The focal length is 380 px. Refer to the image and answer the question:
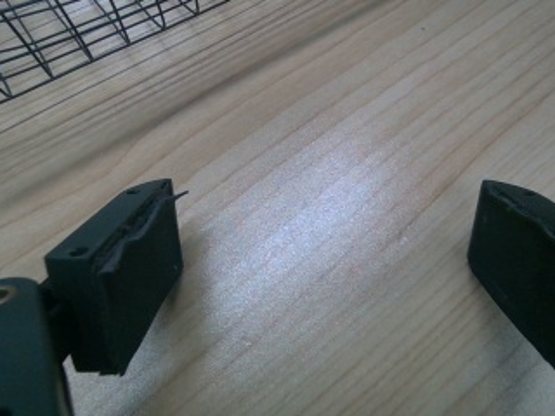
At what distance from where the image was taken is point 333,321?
97mm

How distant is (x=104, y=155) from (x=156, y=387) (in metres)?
0.071

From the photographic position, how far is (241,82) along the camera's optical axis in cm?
13.2

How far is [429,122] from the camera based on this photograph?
121 millimetres

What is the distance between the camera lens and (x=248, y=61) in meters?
0.136

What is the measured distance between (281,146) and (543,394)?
9.7cm

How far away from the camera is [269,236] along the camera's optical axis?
108mm

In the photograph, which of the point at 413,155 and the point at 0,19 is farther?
the point at 0,19

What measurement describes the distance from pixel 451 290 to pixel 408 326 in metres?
0.016

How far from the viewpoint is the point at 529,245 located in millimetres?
70

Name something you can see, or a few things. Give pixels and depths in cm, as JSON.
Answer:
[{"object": "basket", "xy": [40, 42], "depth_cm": 14.3}]

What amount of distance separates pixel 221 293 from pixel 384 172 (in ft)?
0.197

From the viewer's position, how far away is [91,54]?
0.137m

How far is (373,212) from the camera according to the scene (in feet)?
0.357

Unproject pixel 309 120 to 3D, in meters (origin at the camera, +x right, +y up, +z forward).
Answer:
(0.011, 0.029, 0.124)

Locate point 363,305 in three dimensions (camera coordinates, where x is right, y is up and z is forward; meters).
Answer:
(0.023, -0.026, 0.098)

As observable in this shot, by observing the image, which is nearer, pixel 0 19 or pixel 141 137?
pixel 141 137

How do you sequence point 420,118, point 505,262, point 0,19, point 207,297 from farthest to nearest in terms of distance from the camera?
point 0,19, point 420,118, point 207,297, point 505,262
